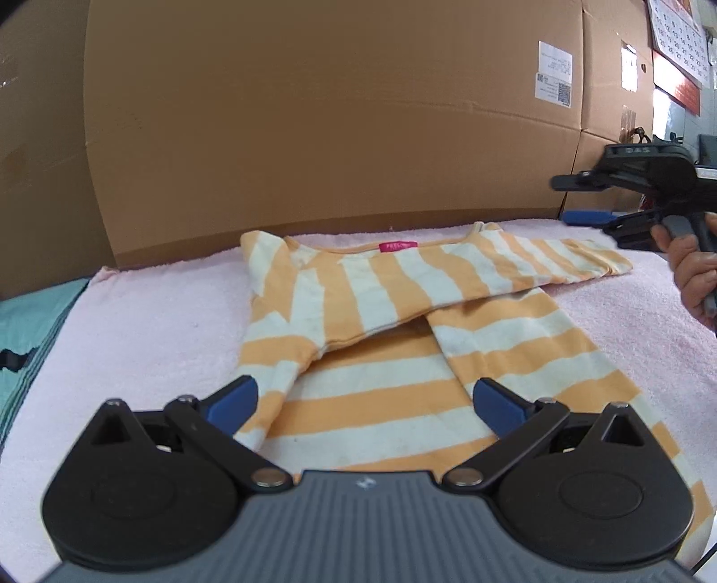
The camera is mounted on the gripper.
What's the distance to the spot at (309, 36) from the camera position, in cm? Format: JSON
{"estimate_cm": 25.8}
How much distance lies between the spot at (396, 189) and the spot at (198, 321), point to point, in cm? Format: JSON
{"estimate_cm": 26.7}
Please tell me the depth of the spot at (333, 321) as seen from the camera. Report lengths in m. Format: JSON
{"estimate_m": 0.238}
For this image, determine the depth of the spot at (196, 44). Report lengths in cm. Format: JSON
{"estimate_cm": 22.6}
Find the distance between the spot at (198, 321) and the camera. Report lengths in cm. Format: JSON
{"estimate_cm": 25.7}
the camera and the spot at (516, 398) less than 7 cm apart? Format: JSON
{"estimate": false}
